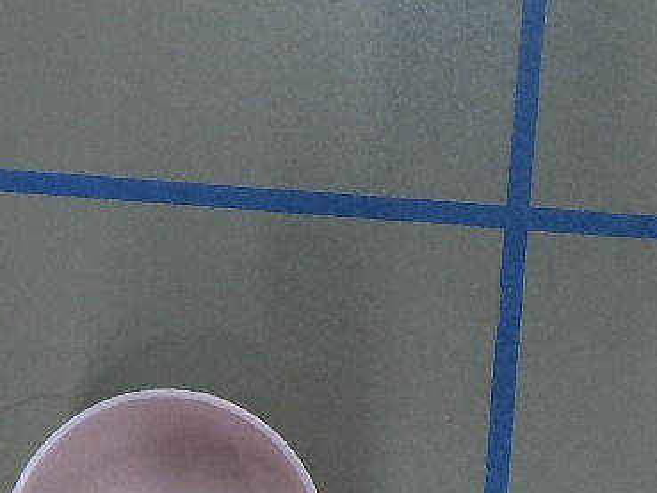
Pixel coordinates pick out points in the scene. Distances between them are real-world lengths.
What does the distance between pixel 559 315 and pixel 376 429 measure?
93 mm

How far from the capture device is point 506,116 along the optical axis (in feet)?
1.18

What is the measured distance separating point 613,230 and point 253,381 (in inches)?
6.64

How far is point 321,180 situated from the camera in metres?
0.36

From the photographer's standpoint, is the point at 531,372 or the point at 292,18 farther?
the point at 292,18

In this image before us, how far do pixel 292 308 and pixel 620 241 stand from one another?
0.14 metres

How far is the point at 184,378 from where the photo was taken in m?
0.36

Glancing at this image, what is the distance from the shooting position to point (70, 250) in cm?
37.3

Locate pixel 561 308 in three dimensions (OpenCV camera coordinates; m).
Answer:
(0.100, 0.027, 0.345)

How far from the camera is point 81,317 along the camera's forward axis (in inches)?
14.54

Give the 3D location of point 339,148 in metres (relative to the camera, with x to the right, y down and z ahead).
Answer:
(0.005, -0.043, 0.366)

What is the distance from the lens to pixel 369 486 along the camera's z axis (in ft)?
1.13

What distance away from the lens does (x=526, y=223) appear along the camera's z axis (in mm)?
352

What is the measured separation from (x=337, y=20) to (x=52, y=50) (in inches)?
5.09

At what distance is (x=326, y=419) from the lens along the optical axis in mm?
351

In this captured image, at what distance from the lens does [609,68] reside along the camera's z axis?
14.07 inches

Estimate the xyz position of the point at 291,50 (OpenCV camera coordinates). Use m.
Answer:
(-0.016, -0.087, 0.375)

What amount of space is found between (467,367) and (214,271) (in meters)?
0.12

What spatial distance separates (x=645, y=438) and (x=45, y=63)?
311 mm

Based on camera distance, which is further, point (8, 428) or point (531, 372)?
point (8, 428)
